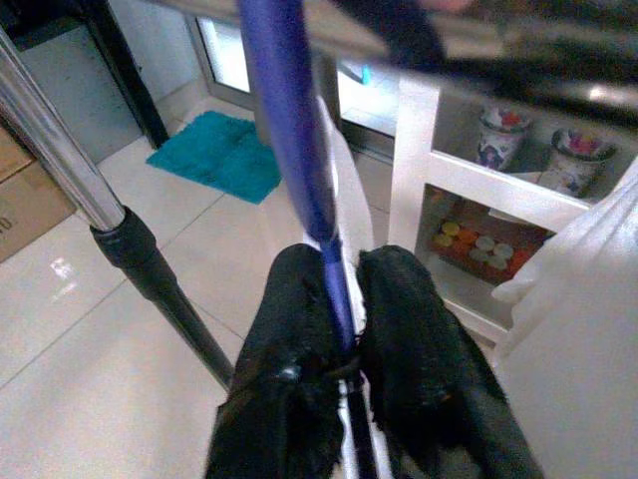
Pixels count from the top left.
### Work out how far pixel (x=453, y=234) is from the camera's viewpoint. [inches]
Approximately 36.3 inches

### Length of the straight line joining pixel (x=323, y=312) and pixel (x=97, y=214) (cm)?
Approximately 21.0 centimetres

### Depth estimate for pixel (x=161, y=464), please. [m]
Approximately 0.799 metres

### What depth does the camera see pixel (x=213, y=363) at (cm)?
Approximately 40.3 centimetres

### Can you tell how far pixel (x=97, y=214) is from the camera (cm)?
Approximately 23.4 centimetres

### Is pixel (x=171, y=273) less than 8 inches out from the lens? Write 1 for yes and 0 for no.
0

